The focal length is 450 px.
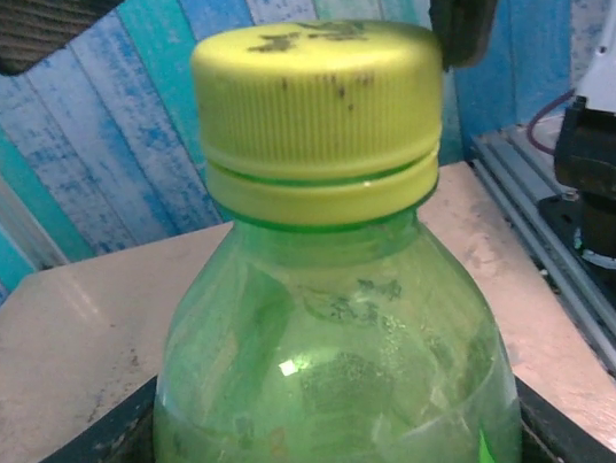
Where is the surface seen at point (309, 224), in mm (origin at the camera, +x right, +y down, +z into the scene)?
(0, -1, 55)

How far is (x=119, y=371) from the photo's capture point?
1.600 feet

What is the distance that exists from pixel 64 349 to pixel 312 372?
0.58m

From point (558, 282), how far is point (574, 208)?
0.10 meters

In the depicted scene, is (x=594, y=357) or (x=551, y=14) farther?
(x=551, y=14)

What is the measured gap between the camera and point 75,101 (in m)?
0.65

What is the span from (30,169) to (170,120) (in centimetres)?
24.6

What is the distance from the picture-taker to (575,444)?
58 millimetres

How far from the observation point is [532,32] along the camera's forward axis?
1.913 feet

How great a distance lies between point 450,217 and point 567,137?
197 mm

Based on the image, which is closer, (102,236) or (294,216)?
(294,216)

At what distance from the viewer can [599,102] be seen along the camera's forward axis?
32.1 centimetres

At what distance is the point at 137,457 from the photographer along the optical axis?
0.217 ft

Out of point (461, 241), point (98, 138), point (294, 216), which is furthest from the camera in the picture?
point (98, 138)

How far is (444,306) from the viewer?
63 millimetres

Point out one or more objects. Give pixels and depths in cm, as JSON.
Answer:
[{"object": "cap", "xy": [317, 121], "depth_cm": 4.7}]

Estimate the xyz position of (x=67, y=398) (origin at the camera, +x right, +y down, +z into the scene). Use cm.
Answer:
(-25.1, 17.4, 47.8)

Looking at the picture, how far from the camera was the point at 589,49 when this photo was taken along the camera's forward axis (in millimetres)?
594
